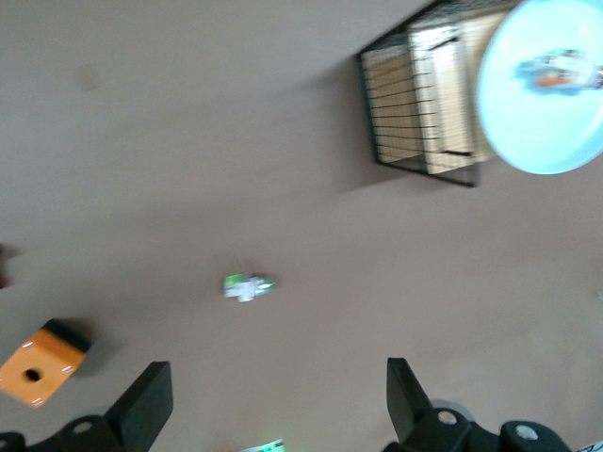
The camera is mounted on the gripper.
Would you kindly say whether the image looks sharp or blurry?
The image looks somewhat blurry, with soft details on the objects.

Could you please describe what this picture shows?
The picture shows a plain greyish-beige surface with a light blue round dish and a black wire basket at the upper right, an orange and black object at the lower left, a small white and green wrapped item near the middle, and black gripper parts along the bottom edge.

Give the depth of the plate @ (528, 132) relative to the camera. Use centimeters.
39.5 centimeters

Range to the spot at (321, 262), in centimeters?
57.9 centimeters

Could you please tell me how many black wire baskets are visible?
There is one black wire basket visible.

